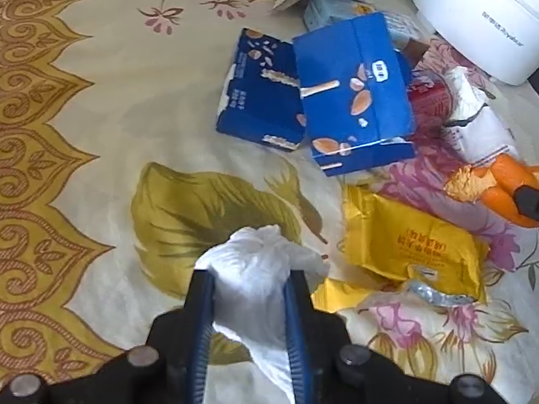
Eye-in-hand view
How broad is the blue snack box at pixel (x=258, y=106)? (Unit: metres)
That'd be about 0.054 metres.

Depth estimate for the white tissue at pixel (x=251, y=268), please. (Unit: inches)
Around 4.7 inches.

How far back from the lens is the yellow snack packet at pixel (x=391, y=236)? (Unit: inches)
Roughly 9.7 inches.

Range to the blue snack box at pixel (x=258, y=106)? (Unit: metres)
Roughly 0.249 metres.

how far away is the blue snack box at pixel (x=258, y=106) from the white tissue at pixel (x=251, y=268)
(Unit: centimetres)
15.1 centimetres or so.

